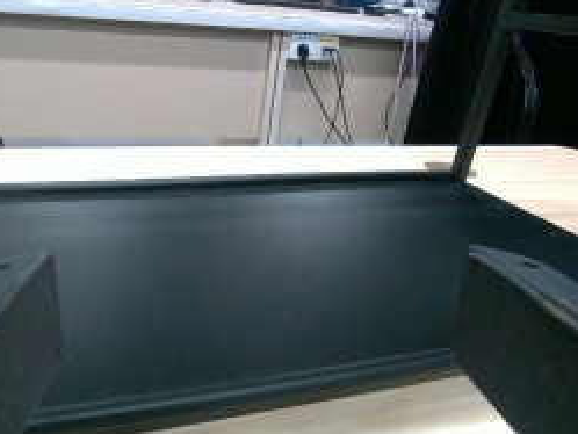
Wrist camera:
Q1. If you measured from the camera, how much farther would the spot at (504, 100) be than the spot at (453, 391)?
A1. 1.13 metres

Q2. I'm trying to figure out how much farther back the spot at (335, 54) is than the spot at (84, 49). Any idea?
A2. 0.24 metres

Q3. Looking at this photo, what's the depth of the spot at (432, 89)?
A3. 1.44 metres

